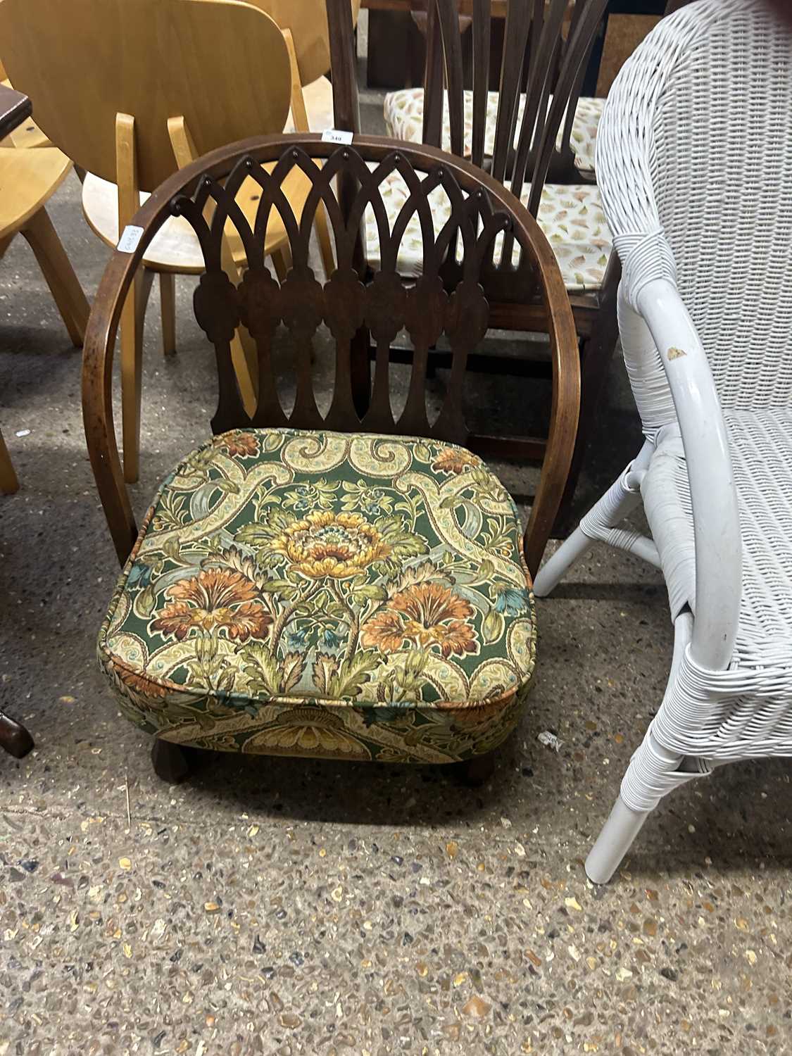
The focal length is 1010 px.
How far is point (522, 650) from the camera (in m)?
1.108
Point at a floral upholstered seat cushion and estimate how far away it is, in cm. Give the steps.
Pixel: (327, 601)
Edges: (111, 604), (529, 601)
Apparent size = sqrt((529 - 111)^2 + (604 - 601)^2) = 418 px
Physical size ≈ 46.9 cm
Distance = focal length * physical size / apparent size = 1010 * 46.9 / 418 = 113.3 cm
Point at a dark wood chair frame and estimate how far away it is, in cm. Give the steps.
Pixel: (341, 308)
Edges: (88, 356), (557, 272)
Apparent size = sqrt((557 - 88)^2 + (356 - 272)^2) = 476 px
Physical size ≈ 60.0 cm
Distance = focal length * physical size / apparent size = 1010 * 60.0 / 476 = 127.3 cm
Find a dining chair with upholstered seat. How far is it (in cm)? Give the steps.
Pixel: (327, 489)
Edges: (310, 753), (358, 141)
Apparent size = sqrt((358 - 310)^2 + (753 - 141)^2) = 614 px
Physical size ≈ 71.9 cm
Distance = focal length * physical size / apparent size = 1010 * 71.9 / 614 = 118.3 cm
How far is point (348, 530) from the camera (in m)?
1.203
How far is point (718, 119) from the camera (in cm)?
112.7
